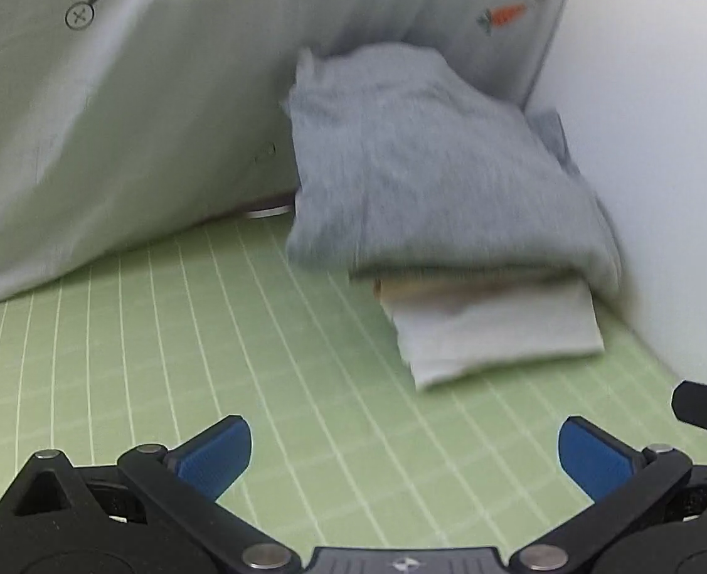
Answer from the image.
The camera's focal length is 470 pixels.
(1) Which is further off, pixel column 50, row 487 or pixel column 529, row 512?
Solution: Pixel column 529, row 512
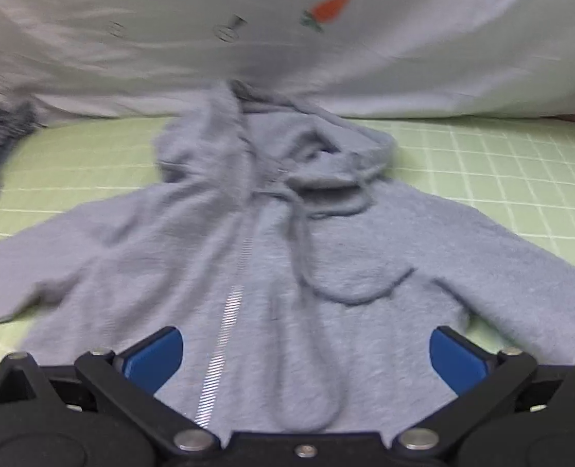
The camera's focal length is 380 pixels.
(2) Which is further off, pixel column 94, row 79 or pixel column 484, row 392?
Solution: Pixel column 94, row 79
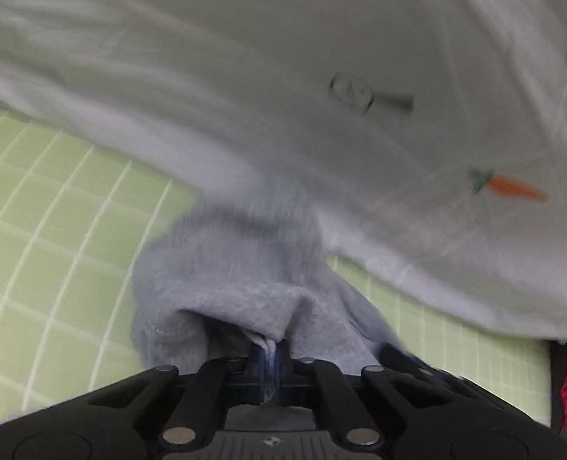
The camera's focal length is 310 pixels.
(3) Which is further off, pixel column 113, row 369 or pixel column 239, row 67?
Solution: Pixel column 239, row 67
